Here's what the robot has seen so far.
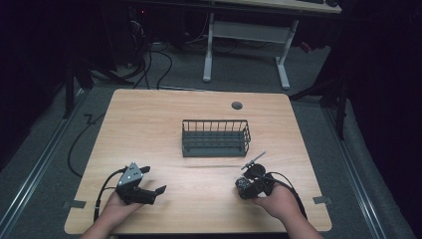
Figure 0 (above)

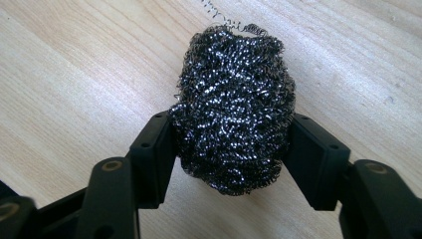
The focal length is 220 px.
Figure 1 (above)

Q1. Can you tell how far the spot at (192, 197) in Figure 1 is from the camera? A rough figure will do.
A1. roughly 13 cm

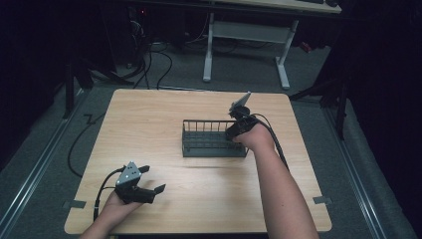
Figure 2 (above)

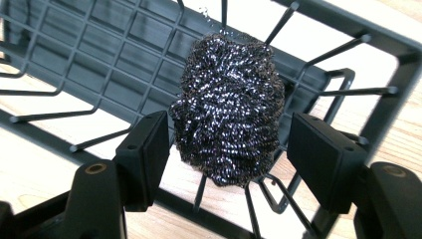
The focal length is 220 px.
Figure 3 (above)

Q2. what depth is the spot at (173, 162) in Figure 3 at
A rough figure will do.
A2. roughly 18 cm

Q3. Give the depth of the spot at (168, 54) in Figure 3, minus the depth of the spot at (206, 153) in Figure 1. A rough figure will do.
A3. 7 cm

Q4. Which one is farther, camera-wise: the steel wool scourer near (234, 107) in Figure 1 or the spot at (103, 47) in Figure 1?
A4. the spot at (103, 47) in Figure 1

